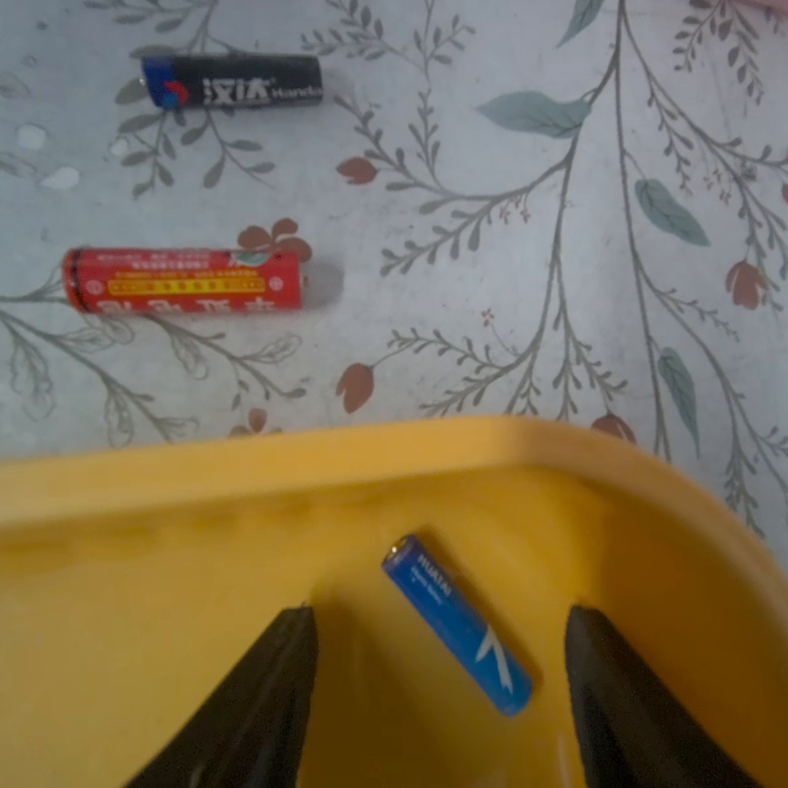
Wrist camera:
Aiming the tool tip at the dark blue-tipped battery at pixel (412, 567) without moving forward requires 0.7 cm to the left and 0.9 cm up.
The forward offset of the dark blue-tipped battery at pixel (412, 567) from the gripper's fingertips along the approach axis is 1.0 cm.
